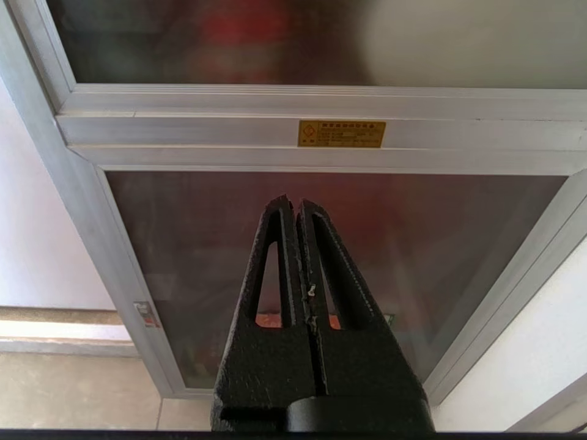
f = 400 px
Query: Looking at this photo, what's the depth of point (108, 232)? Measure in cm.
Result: 54.8
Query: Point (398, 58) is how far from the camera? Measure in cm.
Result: 37.8
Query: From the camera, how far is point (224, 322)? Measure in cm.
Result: 75.4
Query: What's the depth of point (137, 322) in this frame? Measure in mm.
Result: 729
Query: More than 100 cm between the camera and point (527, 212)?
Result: No
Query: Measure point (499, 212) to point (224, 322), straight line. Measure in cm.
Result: 50.2
